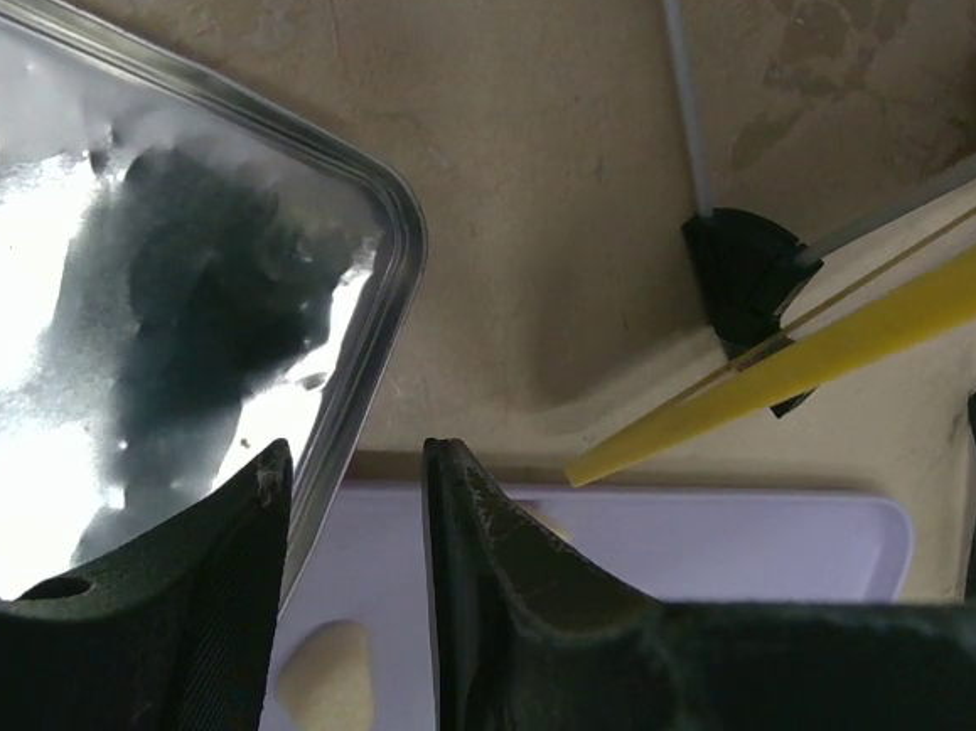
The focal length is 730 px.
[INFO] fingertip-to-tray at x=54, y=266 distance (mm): 89
